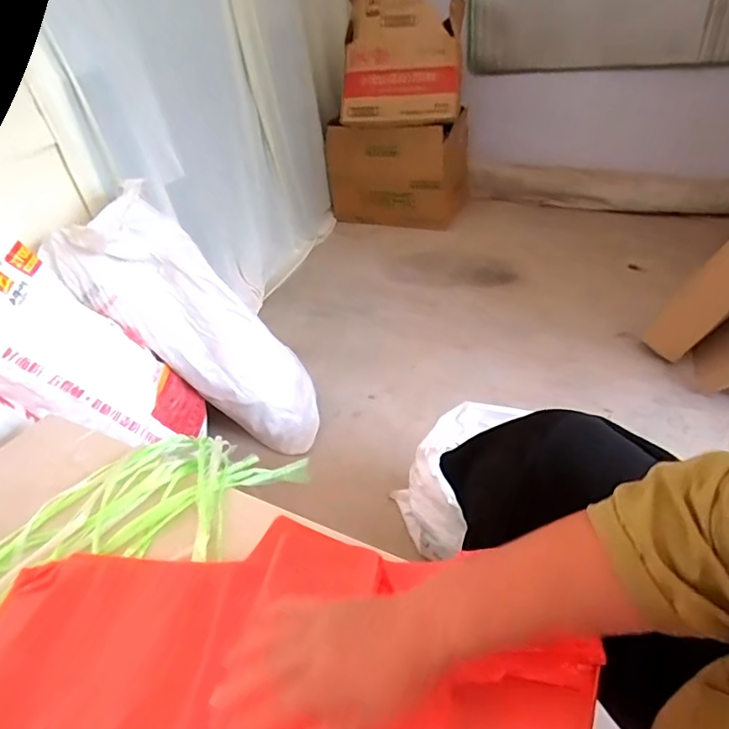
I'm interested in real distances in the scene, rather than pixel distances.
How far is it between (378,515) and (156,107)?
117.1cm

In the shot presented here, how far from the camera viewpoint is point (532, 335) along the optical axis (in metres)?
1.450

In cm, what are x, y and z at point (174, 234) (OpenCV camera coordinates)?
(-40.5, -27.6, 105.5)

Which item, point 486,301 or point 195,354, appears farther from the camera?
point 486,301

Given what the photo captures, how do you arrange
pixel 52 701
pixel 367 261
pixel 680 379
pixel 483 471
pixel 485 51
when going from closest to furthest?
pixel 52 701
pixel 483 471
pixel 680 379
pixel 367 261
pixel 485 51

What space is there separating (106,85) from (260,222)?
2.138 ft

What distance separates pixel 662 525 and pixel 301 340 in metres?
1.309

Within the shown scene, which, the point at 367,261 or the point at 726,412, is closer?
the point at 726,412

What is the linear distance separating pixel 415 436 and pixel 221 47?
132.4 centimetres

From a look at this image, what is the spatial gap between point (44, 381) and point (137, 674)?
0.626m

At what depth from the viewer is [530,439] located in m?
0.556

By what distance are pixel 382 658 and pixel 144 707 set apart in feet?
0.690

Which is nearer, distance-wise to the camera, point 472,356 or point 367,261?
point 472,356

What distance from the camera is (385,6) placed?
1498mm

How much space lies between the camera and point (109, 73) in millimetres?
1139

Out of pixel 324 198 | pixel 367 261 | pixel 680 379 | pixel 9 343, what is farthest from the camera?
pixel 324 198

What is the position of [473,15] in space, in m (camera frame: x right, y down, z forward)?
(0.474, -1.520, 2.158)

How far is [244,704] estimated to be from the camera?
343 millimetres

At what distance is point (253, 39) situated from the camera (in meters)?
1.632

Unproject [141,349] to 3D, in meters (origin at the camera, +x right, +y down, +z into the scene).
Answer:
(-0.476, -0.031, 1.057)

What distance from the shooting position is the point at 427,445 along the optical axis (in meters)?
0.875

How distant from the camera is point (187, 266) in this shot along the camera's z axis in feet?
3.470

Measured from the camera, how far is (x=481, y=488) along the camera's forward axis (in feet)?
1.931
